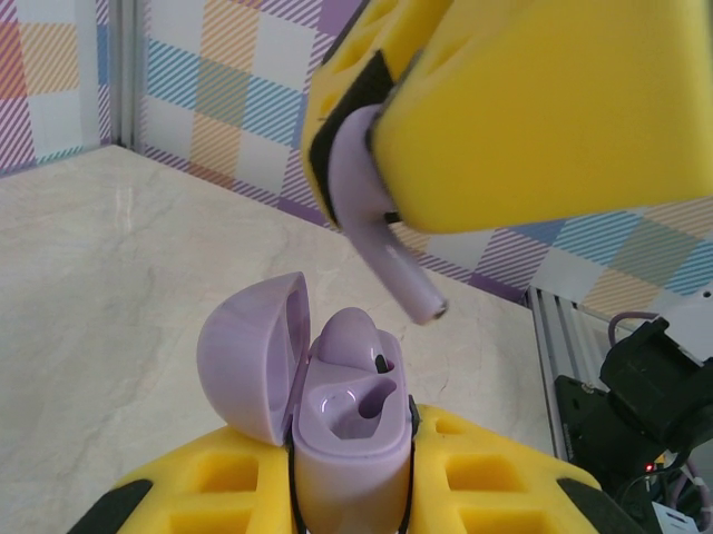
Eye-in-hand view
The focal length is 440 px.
Please determine how far apart the aluminium rail located at (546,345) and the point at (54,118) are.
=> About 30 in.
Between the point at (523,59) and the point at (111,42), how much farther out is the latter?
=> About 25 in.
For this image, is the point at (416,362) less than 33 in away from the camera? Return a boolean.
=> True
Quick one: depth of the aluminium rail located at (546,345)?
=> About 23 in.
Looking at this photo, is the point at (127,120) or the point at (54,118) farther from where the picture was taken?
=> The point at (127,120).
How far from the camera would you say the point at (55,23) is?
=> About 23 in.
How much distance lies between the point at (523,59) and the point at (338,32), point to point?
=> About 26 in.
what is distance of the point at (338,32) to the camera
=> About 24 in.
